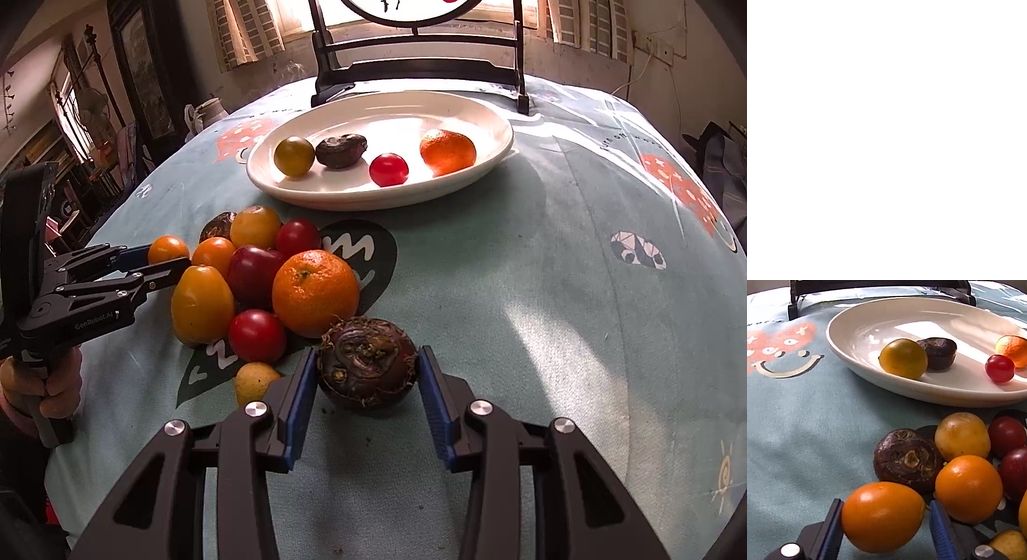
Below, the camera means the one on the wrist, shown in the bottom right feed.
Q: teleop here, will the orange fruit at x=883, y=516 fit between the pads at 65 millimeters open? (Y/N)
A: Y
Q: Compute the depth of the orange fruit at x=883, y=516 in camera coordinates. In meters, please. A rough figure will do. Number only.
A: 0.10
